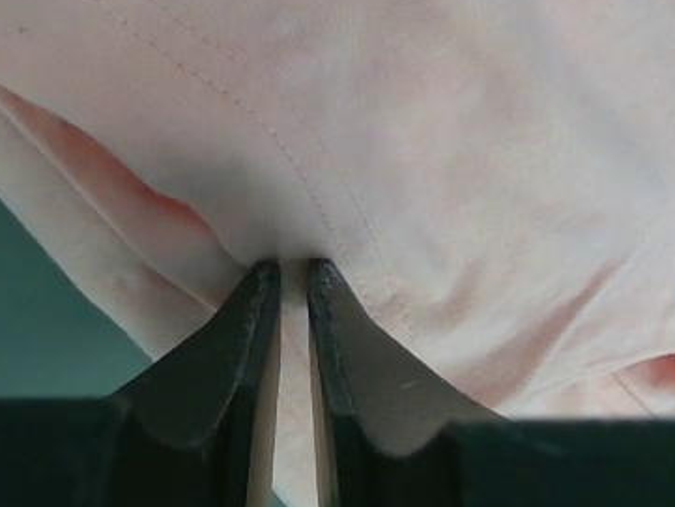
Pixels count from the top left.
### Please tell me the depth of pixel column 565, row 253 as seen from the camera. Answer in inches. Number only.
7.2

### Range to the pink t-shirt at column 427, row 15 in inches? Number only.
5.5

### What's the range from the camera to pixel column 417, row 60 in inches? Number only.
5.6

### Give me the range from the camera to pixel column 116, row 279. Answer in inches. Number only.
5.5

